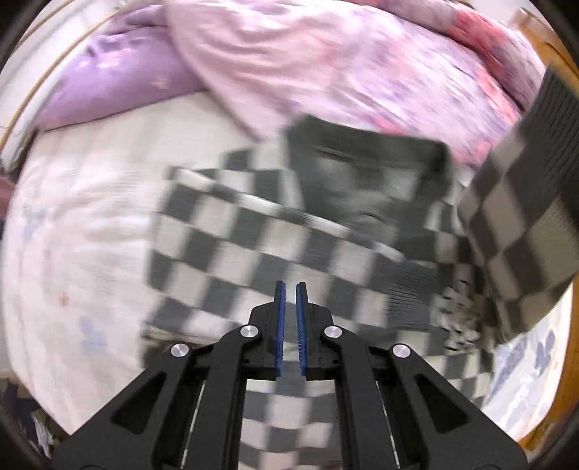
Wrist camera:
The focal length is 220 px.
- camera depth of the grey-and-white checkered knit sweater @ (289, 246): 27.5 centimeters
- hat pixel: Hat not visible
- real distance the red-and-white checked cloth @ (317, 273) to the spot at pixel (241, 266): Not in the image
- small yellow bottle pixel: No small yellow bottle in view
